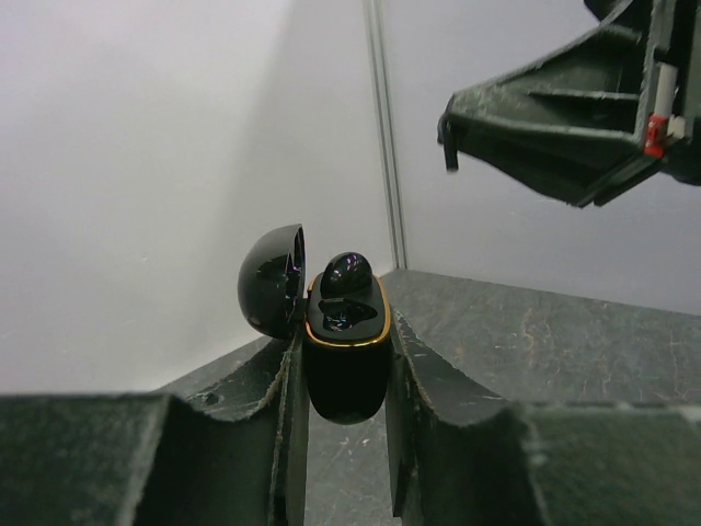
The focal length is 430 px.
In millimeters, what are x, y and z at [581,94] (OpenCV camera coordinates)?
(101, -77, 192)

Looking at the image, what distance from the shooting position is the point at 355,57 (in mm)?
921

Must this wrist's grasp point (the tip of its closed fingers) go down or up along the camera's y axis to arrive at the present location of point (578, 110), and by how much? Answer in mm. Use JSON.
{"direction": "up", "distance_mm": 90}

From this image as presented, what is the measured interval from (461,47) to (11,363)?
35.19 inches

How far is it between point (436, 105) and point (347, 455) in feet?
2.34

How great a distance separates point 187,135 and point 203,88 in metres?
0.08

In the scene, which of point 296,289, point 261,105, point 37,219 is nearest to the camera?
point 296,289

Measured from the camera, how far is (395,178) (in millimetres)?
1030

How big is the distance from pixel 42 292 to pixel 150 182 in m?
0.21

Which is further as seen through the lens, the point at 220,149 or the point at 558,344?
the point at 220,149

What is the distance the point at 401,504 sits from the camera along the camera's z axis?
0.09 meters

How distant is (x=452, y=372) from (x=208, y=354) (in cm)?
73.8

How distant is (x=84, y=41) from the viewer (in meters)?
0.57

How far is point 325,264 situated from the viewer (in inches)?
36.86

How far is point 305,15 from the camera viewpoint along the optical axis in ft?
2.68

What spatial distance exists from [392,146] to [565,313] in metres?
0.53

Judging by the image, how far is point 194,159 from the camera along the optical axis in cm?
70.2

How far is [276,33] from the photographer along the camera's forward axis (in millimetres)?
776

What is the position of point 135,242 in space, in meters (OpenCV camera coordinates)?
(-0.339, -0.034, 0.653)

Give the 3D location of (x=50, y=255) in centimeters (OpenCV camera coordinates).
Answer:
(-41.6, -1.2, 57.8)

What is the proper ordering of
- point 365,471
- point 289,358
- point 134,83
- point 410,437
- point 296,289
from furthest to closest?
point 134,83 > point 365,471 > point 296,289 > point 289,358 > point 410,437

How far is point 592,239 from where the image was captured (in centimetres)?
75.9

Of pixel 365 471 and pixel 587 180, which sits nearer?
pixel 587 180

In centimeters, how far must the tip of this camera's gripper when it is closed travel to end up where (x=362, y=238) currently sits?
85.9

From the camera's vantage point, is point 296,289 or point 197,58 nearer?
point 296,289

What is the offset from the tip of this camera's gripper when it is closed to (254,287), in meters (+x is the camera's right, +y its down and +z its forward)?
(-0.027, -0.012, -0.027)

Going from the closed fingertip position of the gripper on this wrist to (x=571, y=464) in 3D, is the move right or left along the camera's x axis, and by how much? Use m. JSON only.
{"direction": "right", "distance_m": 0.017}
